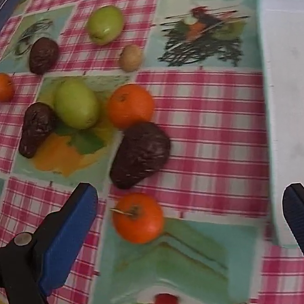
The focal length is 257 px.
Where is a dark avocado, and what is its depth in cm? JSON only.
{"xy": [140, 154], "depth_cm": 17.2}
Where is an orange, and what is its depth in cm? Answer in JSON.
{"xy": [138, 217], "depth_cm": 15.3}
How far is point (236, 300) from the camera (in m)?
0.14
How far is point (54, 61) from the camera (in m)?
0.26
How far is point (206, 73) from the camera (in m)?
0.23
